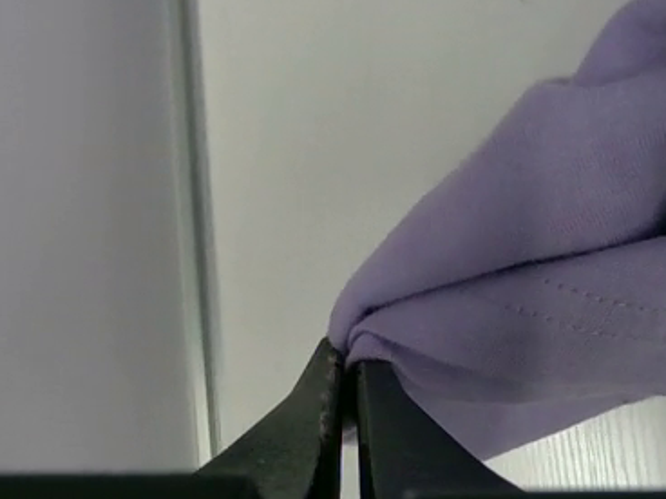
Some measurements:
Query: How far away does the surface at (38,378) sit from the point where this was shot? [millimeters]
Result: About 373 millimeters.
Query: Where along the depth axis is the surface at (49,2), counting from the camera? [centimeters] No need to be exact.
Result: About 41 centimeters.
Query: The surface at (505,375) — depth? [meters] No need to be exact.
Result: About 0.14 meters.
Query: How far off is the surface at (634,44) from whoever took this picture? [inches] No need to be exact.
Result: About 5 inches.
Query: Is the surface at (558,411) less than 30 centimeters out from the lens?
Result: Yes.
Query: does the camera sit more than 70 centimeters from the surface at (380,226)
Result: No.
